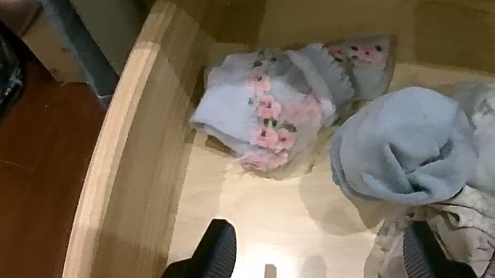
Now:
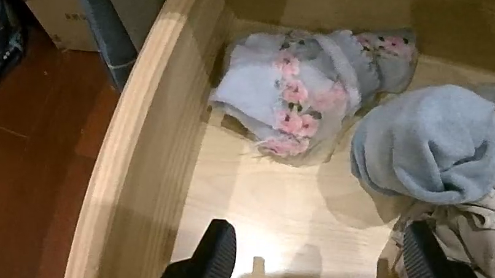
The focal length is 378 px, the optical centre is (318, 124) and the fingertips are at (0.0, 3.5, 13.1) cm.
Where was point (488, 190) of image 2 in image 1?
[461, 188]
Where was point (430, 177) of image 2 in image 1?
[396, 179]
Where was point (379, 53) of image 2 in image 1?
[353, 62]
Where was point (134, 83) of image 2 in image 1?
[113, 111]
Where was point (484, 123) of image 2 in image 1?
[448, 121]
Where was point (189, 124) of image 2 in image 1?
[172, 146]
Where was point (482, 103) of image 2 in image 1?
[445, 102]
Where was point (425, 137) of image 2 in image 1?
[386, 140]
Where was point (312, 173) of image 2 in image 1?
[294, 184]
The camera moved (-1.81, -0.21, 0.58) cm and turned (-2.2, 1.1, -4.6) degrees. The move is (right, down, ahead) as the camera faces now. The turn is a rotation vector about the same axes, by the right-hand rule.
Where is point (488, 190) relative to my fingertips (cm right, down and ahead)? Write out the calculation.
Match in image 1: (461, 188)
Lens distortion: too large to triangulate
Depth by eye ~ 14.9 cm
Right of the camera ~ 7.3 cm
Down from the camera ~ 2.9 cm
From the fingertips = (right, down, depth) - fingertips = (7.3, 2.9, 14.9) - (0.0, 3.5, 13.1) = (7.3, -0.6, 1.8) cm
Would the fingertips close on that exact spot? no
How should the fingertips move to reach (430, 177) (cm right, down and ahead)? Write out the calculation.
Match in image 1: (396, 179)
Lens distortion: small
Without the rotation = (396, 179) rotated by (2.2, -1.1, 4.6) degrees = (384, 170)
Disparity in x = 384 - 430 = -46 px
Pixels from centre = 384 - 318 = 66 px
Depth = (focal length * move right - pixels from centre * move ahead) / disparity = (378 * (-1.81) - 66 * 0.58) / (-46) = (-684.18 - 38.28) / (-46) = -722.46 / (-46) = 15.7 cm
Right of the camera ~ 4.8 cm
Down from the camera ~ 2.3 cm
From the fingertips = (right, down, depth) - fingertips = (4.8, 2.3, 15.7) - (0.0, 3.5, 13.1) = (4.8, -1.2, 2.6) cm
Would the fingertips close on that exact spot? no
